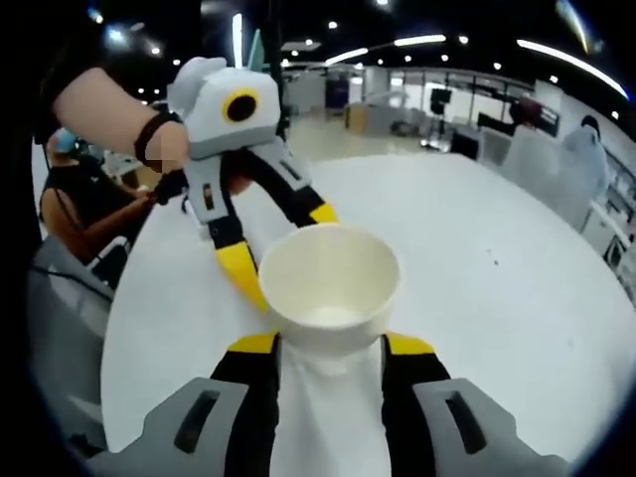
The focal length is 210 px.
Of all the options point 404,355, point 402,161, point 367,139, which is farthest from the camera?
point 367,139

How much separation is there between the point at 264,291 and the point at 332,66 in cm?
626.4

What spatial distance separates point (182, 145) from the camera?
0.461ft

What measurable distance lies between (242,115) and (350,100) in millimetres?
5932

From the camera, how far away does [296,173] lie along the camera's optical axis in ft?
0.542

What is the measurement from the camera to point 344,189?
1.433ft

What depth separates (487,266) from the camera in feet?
0.825

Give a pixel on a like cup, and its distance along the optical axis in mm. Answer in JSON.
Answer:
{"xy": [330, 283], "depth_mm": 136}

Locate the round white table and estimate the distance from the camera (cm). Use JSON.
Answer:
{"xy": [497, 248], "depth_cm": 28.3}

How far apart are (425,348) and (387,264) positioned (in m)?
0.048

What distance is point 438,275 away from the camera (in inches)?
9.61

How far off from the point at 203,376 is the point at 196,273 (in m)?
0.147

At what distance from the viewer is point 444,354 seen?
16.2cm

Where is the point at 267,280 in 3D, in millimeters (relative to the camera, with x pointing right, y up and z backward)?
(-31, -20, -104)

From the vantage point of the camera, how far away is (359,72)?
164.52 inches

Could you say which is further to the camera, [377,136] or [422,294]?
[377,136]

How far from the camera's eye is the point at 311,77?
4510mm

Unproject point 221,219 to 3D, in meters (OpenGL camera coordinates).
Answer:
(-0.070, 0.015, -0.125)

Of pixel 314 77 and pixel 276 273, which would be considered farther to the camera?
pixel 314 77
